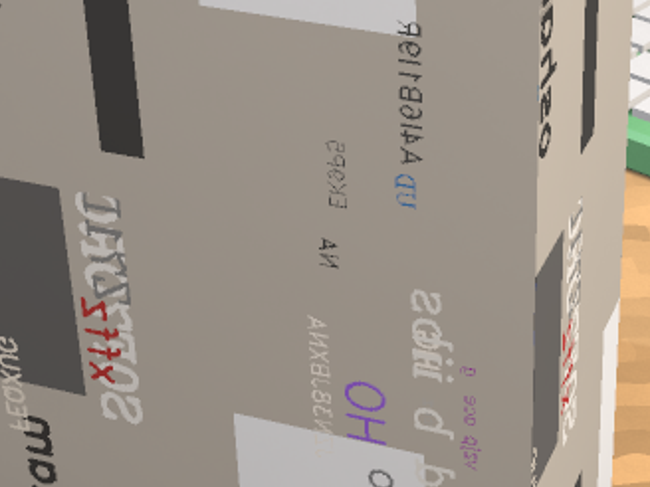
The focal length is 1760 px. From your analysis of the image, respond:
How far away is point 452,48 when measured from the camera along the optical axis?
0.277 m

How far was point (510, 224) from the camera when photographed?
290 millimetres

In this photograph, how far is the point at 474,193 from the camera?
0.289 metres

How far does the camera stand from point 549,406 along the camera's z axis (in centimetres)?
31.9

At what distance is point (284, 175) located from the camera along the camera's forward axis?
0.303 meters

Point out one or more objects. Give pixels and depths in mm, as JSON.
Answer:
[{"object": "box", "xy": [201, 86], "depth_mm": 300}]
